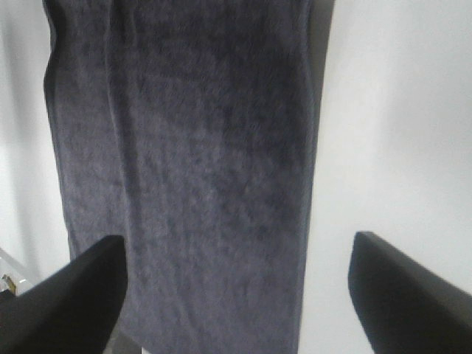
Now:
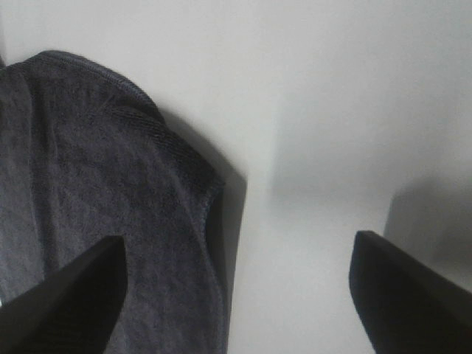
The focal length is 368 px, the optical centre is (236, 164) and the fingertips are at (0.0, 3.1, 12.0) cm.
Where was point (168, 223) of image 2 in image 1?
[257, 59]
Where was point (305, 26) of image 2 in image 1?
out of view
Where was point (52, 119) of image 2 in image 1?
[133, 4]
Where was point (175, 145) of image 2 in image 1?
out of view
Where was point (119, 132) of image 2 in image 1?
out of view
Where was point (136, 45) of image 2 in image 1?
out of view
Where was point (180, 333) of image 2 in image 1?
[270, 160]
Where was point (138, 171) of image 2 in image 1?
[226, 19]
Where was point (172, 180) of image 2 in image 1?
[264, 9]
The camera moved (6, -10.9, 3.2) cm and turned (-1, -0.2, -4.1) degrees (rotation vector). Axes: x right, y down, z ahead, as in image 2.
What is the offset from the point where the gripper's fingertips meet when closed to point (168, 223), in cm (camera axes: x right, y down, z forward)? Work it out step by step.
Same point in image 1: (257, 59)
Lens distortion: small
Corrected for the turn = (257, 59) rotated by (1, 0.2, 4.1) degrees = (266, 54)
Disparity in y = 54 − 223 = -169 px
Pixels from centre = 54 − 164 = -110 px
Depth = (focal length × move down − pixels from centre × move ahead) ÷ disparity = (368 × (-10.9) − (-110) × 3.2) ÷ (-169) = (-4011.2 − (-352)) ÷ (-169) = -3659.2 ÷ (-169) = 21.7 cm
Right of the camera = (x − centre x) × depth ÷ focal length = (168 − 236) × 21.7 ÷ 368 = -4.0 cm
Down from the camera = (y − centre y) × depth ÷ focal length = (223 − 164) × 21.7 ÷ 368 = 3.5 cm
From the fingertips = (right, down, depth) − fingertips = (-4.0, 3.5, 21.7) − (0.0, 3.1, 12.0) = (-4.0, 0.4, 9.7) cm
Would the fingertips close on that exact spot? no
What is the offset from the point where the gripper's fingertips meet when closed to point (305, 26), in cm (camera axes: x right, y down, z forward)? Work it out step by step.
Same point in image 1: out of view, so can't triangulate
Depth ≈ 14.5 cm
Right of the camera = (x − centre x) × depth ÷ focal length = (305 − 236) × 14.5 ÷ 368 = 2.7 cm
Down from the camera = (y − centre y) × depth ÷ focal length = (26 − 164) × 14.5 ÷ 368 = -5.4 cm
From the fingertips = (right, down, depth) − fingertips = (2.7, -5.4, 14.5) − (0.0, 3.1, 12.0) = (2.7, -8.5, 2.5) cm
Would the fingertips close on that exact spot? no
